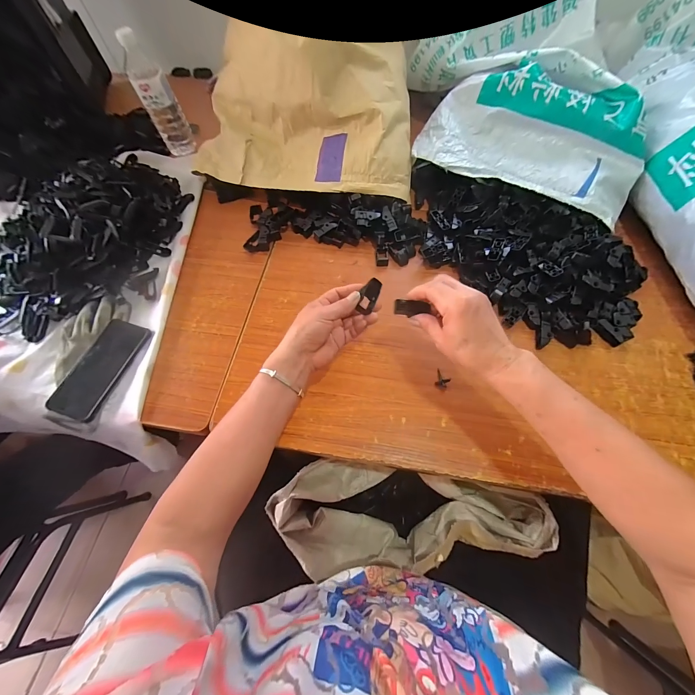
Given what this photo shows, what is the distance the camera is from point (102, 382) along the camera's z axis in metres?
0.454

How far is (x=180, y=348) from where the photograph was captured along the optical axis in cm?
49.0

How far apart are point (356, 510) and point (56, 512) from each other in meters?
0.676

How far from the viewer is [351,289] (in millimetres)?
428

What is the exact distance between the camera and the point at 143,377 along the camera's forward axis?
46.9cm

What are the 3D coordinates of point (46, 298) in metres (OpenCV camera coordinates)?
(-0.517, -0.084, 0.514)

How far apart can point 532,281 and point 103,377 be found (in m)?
0.696

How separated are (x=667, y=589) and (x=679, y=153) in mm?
621

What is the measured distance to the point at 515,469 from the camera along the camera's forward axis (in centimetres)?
39.7

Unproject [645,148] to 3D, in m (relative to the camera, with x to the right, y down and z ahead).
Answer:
(0.516, -0.344, 0.518)

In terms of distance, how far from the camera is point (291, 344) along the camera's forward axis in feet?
1.193

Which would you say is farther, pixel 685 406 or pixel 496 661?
pixel 685 406

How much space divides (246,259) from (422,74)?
562 millimetres

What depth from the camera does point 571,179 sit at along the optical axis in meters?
0.519

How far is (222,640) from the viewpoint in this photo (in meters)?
0.222

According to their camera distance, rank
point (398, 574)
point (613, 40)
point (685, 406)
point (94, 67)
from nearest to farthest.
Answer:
1. point (398, 574)
2. point (685, 406)
3. point (613, 40)
4. point (94, 67)

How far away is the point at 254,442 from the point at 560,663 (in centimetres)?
30.4

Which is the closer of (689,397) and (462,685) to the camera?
(462,685)

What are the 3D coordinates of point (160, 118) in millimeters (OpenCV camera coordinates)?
(-412, -506, 661)

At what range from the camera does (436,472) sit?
1.316 ft

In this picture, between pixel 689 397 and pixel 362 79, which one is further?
pixel 362 79

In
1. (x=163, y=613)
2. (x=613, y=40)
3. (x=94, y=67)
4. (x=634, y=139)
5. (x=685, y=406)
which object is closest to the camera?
(x=163, y=613)

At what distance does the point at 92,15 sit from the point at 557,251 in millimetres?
1285
